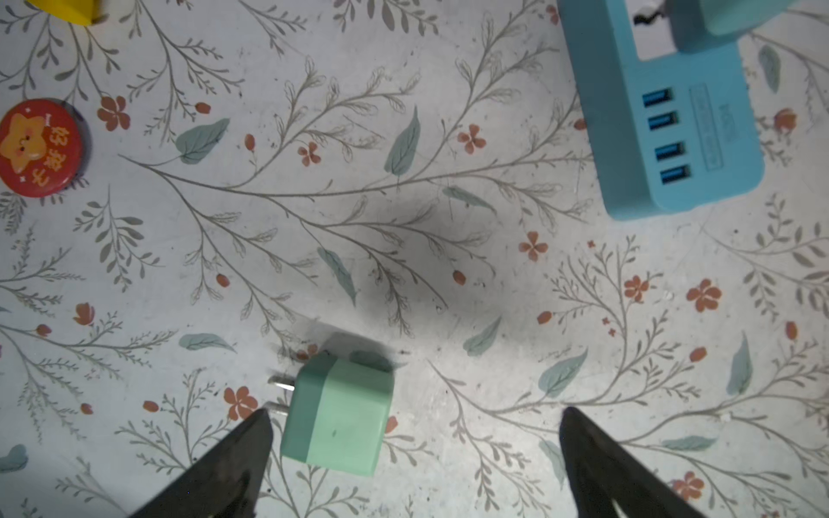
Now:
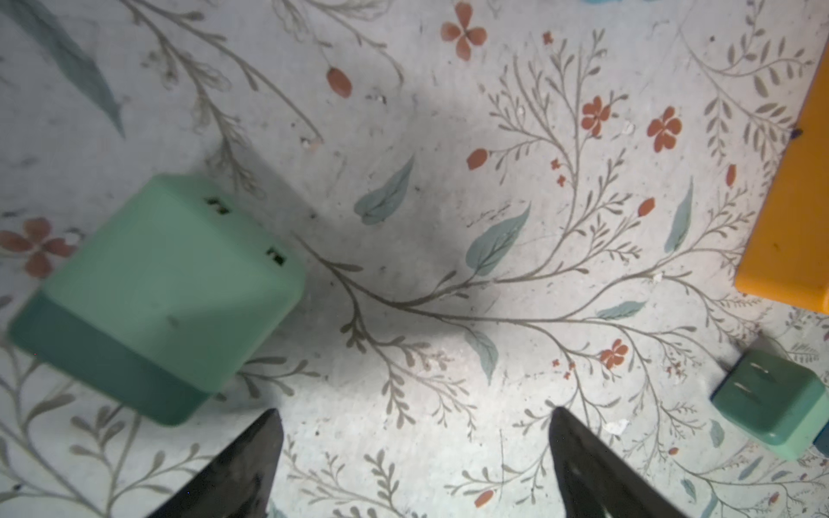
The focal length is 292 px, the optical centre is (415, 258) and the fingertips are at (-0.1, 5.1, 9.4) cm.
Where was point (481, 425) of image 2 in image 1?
out of view
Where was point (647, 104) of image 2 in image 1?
[683, 278]
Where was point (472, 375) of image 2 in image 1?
[546, 477]
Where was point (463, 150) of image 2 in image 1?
[534, 312]
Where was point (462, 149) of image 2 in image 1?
[533, 311]
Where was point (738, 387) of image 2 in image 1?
out of view
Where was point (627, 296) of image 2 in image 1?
[693, 431]
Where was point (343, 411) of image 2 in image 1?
[447, 486]
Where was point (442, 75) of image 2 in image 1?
[519, 270]
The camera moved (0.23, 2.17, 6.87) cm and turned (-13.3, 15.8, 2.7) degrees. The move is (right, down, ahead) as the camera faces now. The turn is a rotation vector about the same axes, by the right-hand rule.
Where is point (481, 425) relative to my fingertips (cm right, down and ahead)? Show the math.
Same point in image 1: out of view, so can't triangulate
Depth ≈ 13.2 cm
Right of the camera ≈ 3.0 cm
Down from the camera ≈ 7.1 cm
From the fingertips = (right, down, depth) - fingertips = (3.0, 7.1, 13.2) - (-0.1, 5.1, 9.4) = (3.1, 2.0, 3.8) cm
Between the fingers? no
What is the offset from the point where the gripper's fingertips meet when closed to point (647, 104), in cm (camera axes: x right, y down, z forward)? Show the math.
Same point in image 1: (683, 278)
Lens distortion: small, but non-square pixels can throw off triangulation
Depth ≈ 11.5 cm
Right of the camera ≈ 9.2 cm
Down from the camera ≈ -5.7 cm
From the fingertips = (right, down, depth) - fingertips = (9.2, -5.7, 11.5) - (-0.1, 5.1, 9.4) = (9.3, -10.8, 2.1) cm
Between the fingers? no
